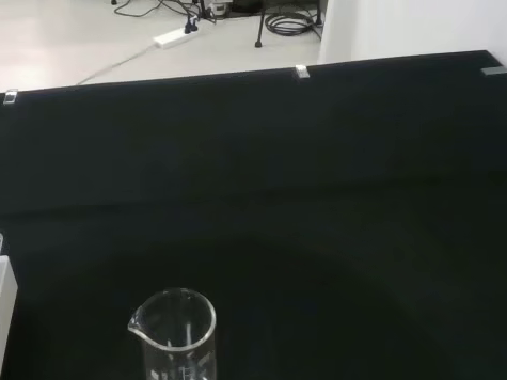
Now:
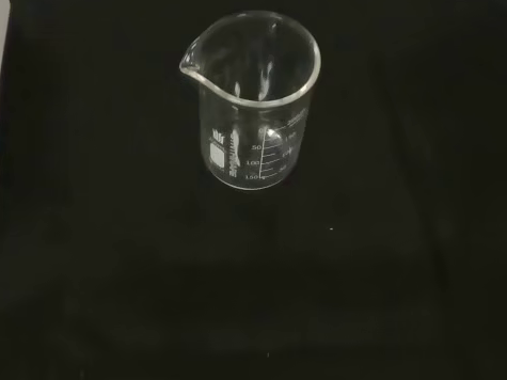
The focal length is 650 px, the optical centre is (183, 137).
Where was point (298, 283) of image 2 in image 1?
out of view
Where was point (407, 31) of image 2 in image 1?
[292, 297]
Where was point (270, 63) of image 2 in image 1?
[188, 322]
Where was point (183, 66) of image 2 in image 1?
[130, 326]
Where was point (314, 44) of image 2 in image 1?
[211, 307]
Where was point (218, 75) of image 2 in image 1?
[155, 332]
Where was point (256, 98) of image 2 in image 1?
[178, 345]
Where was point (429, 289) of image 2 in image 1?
out of view
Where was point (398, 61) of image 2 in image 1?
[286, 319]
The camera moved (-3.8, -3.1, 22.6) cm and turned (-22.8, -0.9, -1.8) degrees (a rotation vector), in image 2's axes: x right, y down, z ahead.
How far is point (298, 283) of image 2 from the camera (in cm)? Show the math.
Match in image 1: out of view, so can't triangulate
Depth by eye ≈ 37.9 cm
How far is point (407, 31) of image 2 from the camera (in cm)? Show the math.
Match in image 1: (292, 297)
Lens distortion: small
With the camera's turn undone = (292, 297) rotated by (22.8, 0.9, 1.8) degrees = (300, 38)
Shift in x = 300 - 407 = -107 px
Pixels from centre = 300 - 183 = 117 px
Depth = (focal length × move right - pixels from centre × move ahead) / shift = (650 × (-3.8) - 117 × 22.6) / (-107) = (-2470 - 2644.2) / (-107) = -5114.2 / (-107) = 47.8 cm
